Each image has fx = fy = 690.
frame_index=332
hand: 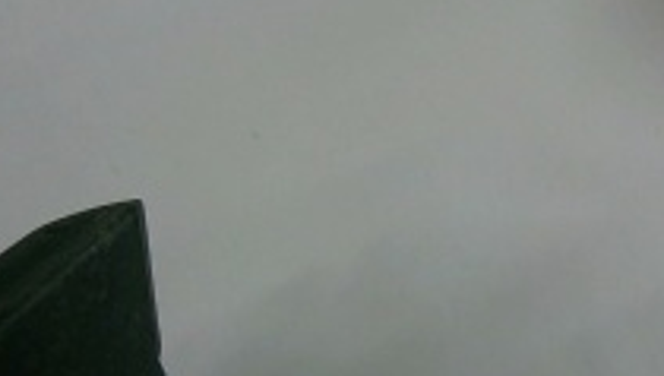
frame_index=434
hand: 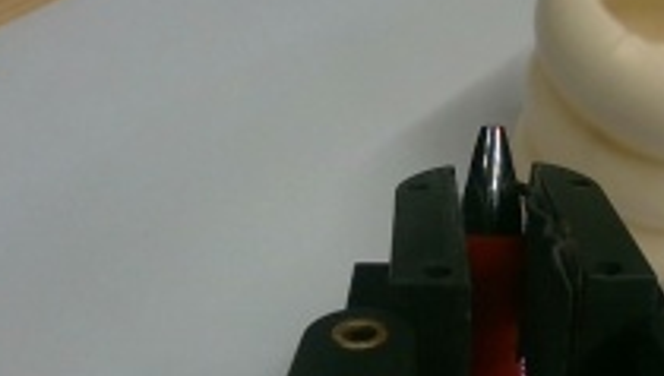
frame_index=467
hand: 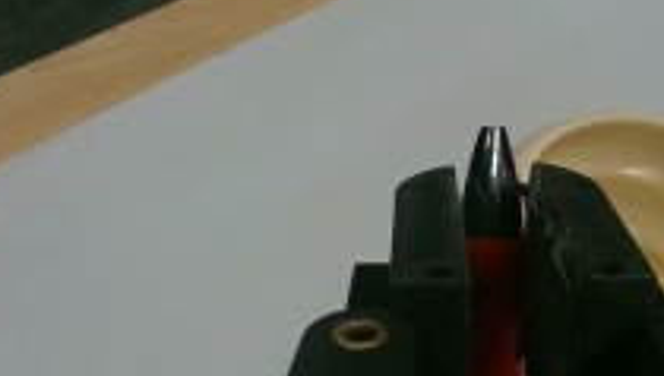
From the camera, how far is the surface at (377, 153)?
About 363 millimeters.
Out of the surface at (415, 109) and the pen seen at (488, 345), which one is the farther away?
The surface at (415, 109) is deeper.
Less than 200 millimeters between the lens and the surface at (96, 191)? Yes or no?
No
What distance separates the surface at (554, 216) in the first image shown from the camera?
195 millimeters, roughly.
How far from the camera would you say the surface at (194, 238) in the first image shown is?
209 millimeters or so.
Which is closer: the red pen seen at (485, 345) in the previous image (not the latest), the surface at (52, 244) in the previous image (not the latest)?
The red pen seen at (485, 345) in the previous image (not the latest) is closest.
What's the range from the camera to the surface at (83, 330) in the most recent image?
The camera is 301 millimeters from the surface at (83, 330) in the most recent image.
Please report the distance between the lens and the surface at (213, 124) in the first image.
It's roughly 235 millimeters from the lens.
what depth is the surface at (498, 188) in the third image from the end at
Estimated at 204 millimeters.
